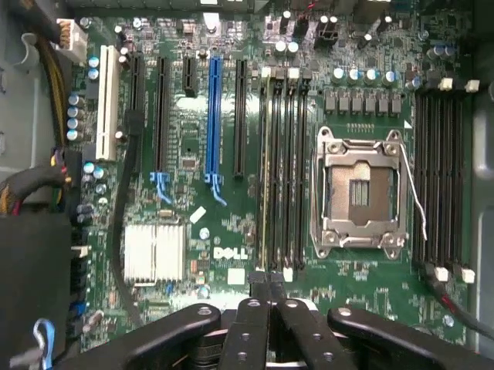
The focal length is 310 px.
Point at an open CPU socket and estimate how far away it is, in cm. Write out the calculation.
Position in the image: (359, 193)
Edges: (358, 247), (360, 139)
Size in pixels = sqrt((360 - 358)**2 + (247 - 139)**2) = 108 px
True size ~ 8.4 cm
Distance = focal length * true size / size in pixels = 310 * 8.4 / 108 = 24.1 cm
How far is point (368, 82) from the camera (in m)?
0.240
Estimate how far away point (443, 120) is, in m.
0.239
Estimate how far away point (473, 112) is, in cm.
24.5
